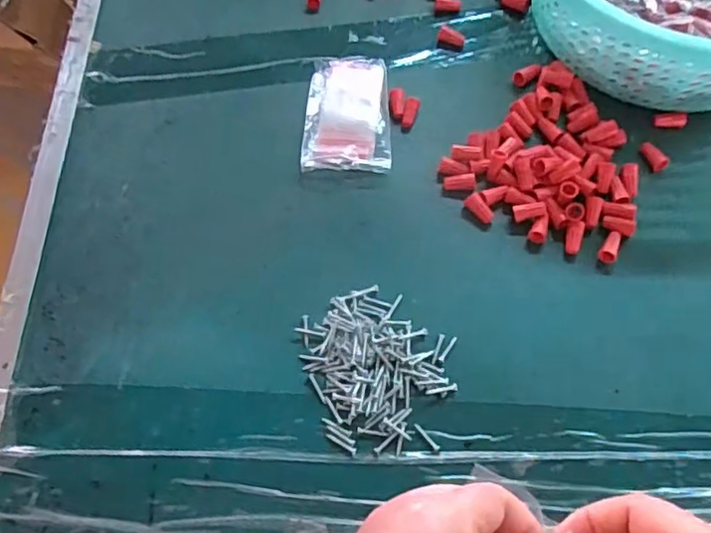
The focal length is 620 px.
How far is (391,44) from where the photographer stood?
1.698 ft

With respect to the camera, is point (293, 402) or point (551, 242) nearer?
point (293, 402)

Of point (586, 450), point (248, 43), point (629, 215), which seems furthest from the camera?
point (248, 43)

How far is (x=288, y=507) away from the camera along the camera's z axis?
14.49 inches

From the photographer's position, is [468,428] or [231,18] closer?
[468,428]

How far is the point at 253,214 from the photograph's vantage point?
1.473ft

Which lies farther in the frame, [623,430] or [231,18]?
[231,18]

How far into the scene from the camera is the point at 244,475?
37.5 cm

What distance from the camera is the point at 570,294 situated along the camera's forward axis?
424 mm

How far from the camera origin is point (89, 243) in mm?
446

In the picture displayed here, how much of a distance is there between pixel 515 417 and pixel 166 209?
11.17 inches

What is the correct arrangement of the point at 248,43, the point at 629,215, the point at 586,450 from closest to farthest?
the point at 586,450
the point at 629,215
the point at 248,43

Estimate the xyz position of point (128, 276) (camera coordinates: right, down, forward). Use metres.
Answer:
(-0.159, 0.007, 0.434)

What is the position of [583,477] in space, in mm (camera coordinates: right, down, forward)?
(136, 126, 370)

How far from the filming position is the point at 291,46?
0.524m

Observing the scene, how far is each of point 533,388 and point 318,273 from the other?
0.160 metres

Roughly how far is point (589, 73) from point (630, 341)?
0.681ft

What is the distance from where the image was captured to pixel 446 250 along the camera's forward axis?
1.446ft

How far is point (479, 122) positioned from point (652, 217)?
5.76 inches

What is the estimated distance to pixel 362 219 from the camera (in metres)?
0.447

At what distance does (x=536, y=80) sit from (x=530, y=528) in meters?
0.350

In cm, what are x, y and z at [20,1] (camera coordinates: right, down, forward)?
(-58.7, -46.4, 108.3)

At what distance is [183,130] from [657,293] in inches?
14.49
